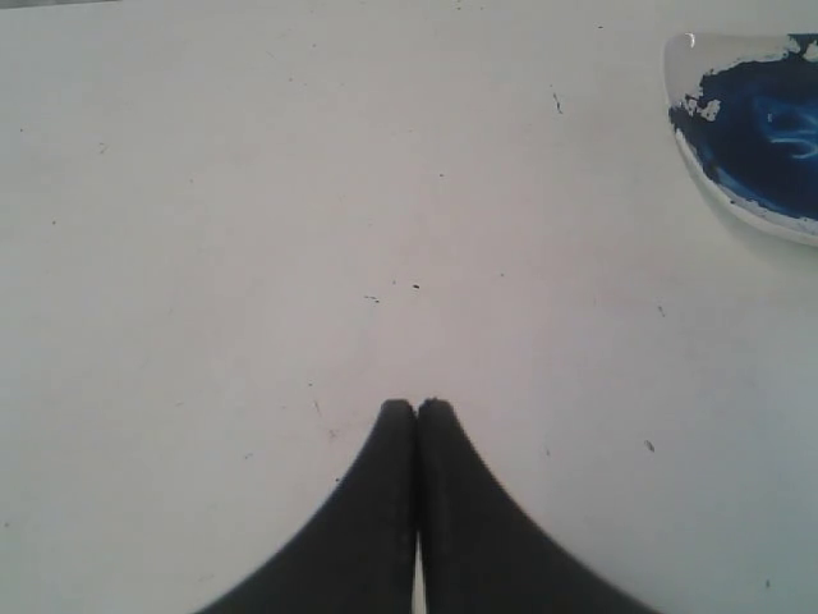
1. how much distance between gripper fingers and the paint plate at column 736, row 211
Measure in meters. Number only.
0.275
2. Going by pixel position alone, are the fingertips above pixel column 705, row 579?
yes
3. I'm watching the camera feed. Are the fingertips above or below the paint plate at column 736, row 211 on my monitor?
below
